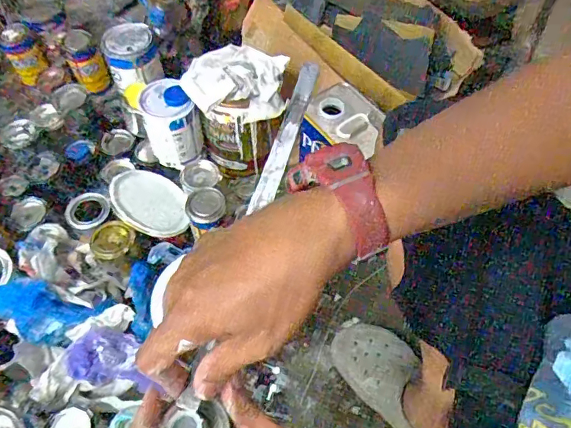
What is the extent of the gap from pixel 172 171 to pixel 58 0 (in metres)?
0.623

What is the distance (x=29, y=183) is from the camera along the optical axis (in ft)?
2.917

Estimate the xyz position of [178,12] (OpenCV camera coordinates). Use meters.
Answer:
(-0.234, -0.438, 1.032)

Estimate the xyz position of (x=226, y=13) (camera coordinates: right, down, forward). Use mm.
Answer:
(-127, -428, 1011)

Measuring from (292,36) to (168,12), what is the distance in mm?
307

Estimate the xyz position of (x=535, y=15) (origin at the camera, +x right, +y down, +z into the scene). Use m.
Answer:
(0.541, -0.431, 1.026)

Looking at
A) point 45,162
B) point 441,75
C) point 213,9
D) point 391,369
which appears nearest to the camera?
point 391,369

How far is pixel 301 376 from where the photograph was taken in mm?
814

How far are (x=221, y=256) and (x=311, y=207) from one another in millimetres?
61

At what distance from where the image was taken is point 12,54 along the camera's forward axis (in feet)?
3.444

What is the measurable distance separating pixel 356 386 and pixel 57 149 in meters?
0.715

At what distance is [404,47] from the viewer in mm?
1098

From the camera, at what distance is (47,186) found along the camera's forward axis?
0.898 metres

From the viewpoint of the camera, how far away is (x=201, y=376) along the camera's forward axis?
0.304 meters

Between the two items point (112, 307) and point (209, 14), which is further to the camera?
point (209, 14)

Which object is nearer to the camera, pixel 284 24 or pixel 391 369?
pixel 391 369

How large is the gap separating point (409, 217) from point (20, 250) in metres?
0.705

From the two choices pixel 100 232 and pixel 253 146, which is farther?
pixel 253 146

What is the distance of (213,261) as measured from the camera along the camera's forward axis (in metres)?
0.283

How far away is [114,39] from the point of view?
932mm

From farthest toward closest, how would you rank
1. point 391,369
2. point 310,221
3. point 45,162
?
point 45,162
point 391,369
point 310,221

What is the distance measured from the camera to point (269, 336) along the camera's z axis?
27.7 cm

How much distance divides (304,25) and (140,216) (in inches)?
18.04
